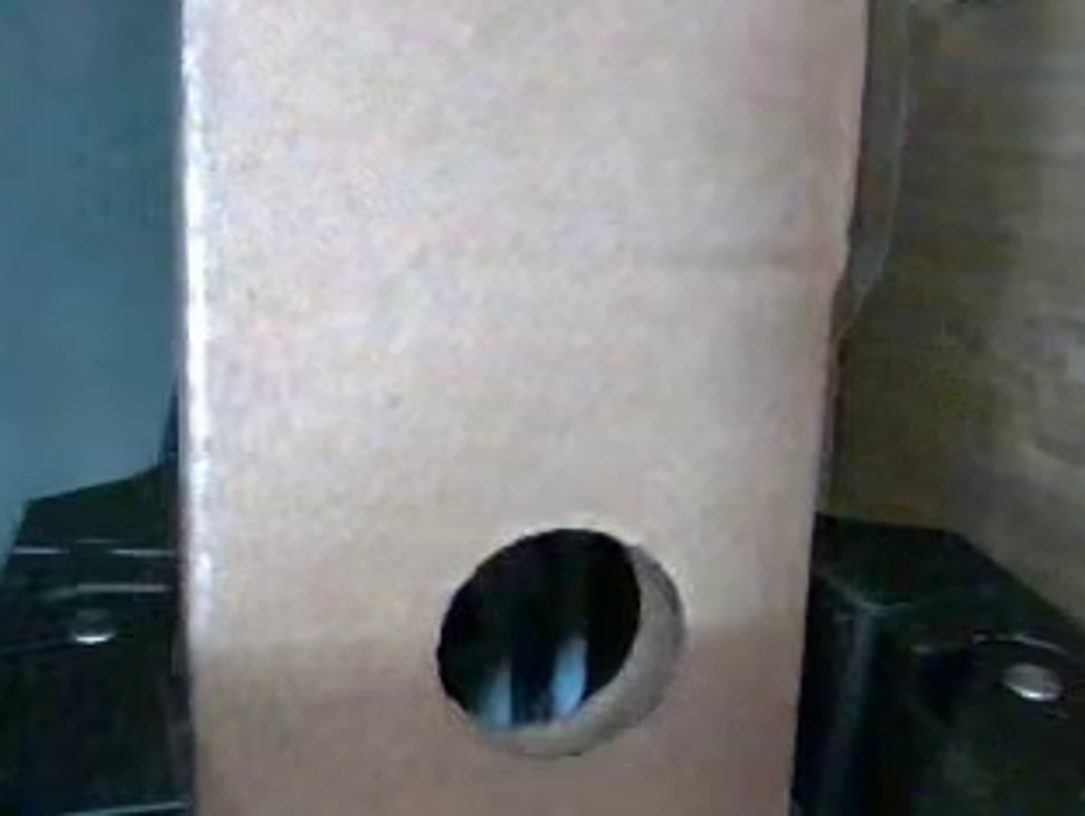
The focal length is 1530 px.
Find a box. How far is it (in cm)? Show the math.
Location: (530, 365)
Edge pixels: (188, 340), (832, 345)
Size in the image = sqrt((832 - 188)**2 + (345 - 340)**2) = 644 px
True size ~ 5.2 cm
Distance from the camera = focal length * true size / size in the image = 1530 * 5.2 / 644 = 12.4 cm
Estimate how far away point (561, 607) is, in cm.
13.3
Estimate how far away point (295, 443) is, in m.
0.120
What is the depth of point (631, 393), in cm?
12.3
